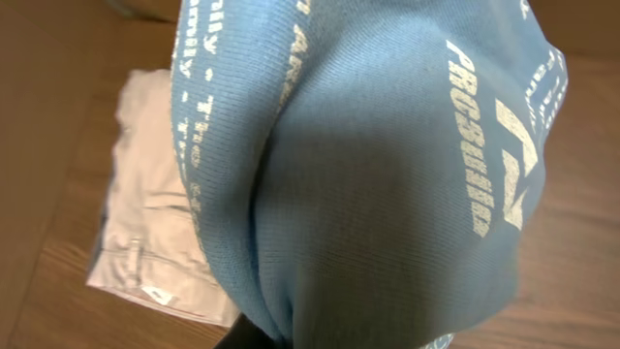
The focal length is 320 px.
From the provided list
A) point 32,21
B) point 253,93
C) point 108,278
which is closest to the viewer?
point 253,93

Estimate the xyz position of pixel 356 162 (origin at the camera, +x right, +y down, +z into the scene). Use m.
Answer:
(0.012, -0.003, 0.082)

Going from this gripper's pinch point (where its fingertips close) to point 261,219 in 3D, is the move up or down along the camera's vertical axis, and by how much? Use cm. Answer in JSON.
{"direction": "up", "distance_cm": 2.2}

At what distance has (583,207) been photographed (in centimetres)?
30.3

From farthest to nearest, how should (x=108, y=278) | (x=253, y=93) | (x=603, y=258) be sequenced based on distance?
1. (x=108, y=278)
2. (x=603, y=258)
3. (x=253, y=93)

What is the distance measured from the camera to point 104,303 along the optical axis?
0.444 metres

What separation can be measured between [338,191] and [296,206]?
0.011 metres

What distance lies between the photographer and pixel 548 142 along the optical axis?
322 mm

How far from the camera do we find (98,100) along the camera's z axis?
20.22 inches

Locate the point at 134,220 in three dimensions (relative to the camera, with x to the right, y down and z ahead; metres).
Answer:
(-0.201, 0.051, 0.356)

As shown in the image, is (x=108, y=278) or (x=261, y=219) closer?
(x=261, y=219)

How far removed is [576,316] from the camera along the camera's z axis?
0.290 m

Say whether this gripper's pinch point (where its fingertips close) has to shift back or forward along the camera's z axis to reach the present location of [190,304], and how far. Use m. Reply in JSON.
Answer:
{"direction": "forward", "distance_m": 0.240}

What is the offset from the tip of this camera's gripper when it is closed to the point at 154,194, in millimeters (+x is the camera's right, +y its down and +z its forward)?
(-175, -13, 257)

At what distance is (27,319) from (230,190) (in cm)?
61.8

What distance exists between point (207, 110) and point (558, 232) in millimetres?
361

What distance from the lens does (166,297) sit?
344 millimetres

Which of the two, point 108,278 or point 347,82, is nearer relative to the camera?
point 347,82

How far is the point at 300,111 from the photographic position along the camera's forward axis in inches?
3.35

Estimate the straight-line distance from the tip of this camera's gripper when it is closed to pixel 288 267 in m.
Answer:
0.023

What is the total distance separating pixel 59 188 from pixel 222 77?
57.8cm

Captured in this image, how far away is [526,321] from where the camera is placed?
0.300 metres

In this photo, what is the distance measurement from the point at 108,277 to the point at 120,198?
0.299 feet

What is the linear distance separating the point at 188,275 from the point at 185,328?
0.114m

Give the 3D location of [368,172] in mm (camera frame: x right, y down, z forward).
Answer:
(15, -1, 82)

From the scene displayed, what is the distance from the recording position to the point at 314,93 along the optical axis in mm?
85

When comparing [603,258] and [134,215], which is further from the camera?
[134,215]
